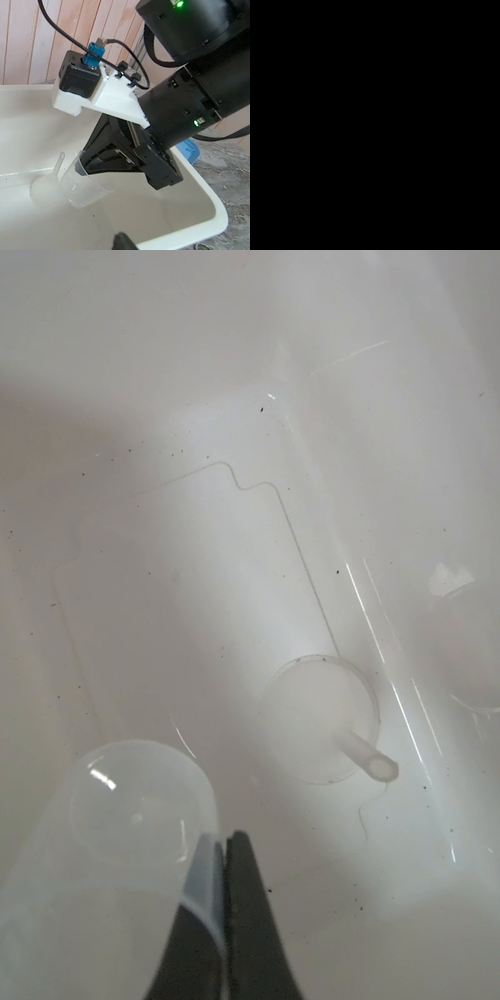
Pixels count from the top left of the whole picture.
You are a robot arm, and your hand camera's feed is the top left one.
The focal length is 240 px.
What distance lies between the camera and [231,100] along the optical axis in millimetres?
241

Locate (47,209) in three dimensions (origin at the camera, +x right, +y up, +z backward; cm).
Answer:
(-12.7, -13.3, -38.4)

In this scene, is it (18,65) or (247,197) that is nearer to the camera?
(18,65)

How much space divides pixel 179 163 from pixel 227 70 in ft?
0.465

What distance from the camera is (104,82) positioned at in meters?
0.211

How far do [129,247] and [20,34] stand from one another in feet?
1.700

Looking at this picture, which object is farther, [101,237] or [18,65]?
[18,65]

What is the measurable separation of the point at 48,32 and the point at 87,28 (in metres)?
0.140

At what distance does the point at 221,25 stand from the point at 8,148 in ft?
1.018

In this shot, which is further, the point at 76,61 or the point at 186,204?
the point at 186,204

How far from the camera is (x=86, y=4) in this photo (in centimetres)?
60.7

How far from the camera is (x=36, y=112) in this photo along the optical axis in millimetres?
341

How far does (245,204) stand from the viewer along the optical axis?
63.9 centimetres

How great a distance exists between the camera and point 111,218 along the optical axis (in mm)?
441

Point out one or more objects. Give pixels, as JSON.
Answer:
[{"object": "clear funnel", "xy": [43, 187]}, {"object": "tilted clear cup", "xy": [85, 187]}]

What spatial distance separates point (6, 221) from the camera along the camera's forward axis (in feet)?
1.098

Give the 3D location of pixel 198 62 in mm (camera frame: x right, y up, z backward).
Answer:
(59, 51, -239)

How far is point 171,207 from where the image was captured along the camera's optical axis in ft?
1.149
